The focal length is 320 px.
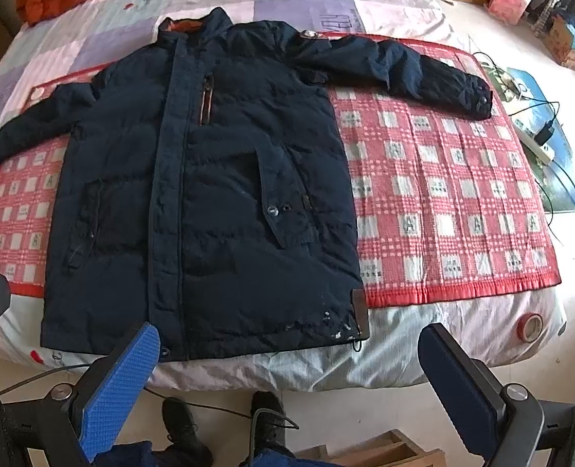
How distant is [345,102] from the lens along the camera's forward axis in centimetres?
60.3

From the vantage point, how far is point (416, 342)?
1.489 feet

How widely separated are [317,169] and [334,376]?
335 mm

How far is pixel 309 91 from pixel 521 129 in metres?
0.646

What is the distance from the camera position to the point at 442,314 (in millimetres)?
465

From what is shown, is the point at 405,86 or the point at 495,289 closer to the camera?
the point at 495,289

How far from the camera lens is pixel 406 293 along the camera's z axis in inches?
18.77

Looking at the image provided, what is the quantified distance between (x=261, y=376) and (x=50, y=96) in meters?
0.862

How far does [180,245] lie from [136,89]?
42.2 cm

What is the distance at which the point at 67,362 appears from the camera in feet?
1.481

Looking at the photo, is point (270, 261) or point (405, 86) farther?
point (405, 86)

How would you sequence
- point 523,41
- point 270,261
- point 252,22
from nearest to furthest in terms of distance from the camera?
1. point 270,261
2. point 252,22
3. point 523,41

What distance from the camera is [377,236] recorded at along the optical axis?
50.7 cm

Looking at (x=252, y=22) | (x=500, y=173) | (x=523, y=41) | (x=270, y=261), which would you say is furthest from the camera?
(x=523, y=41)

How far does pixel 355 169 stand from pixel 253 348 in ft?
1.134

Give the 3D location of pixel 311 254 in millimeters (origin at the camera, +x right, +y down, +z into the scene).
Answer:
(36, 31, 473)

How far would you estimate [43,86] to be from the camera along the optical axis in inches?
28.28

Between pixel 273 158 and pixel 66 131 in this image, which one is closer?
pixel 273 158

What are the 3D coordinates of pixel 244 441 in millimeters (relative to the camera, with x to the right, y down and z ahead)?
(-132, 623, 801)

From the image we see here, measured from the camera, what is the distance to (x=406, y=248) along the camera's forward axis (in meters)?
0.499

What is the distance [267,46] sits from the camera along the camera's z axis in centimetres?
62.7

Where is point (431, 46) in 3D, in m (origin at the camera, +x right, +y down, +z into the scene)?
(0.391, -0.510, 0.692)

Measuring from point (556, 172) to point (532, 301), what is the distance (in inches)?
19.88
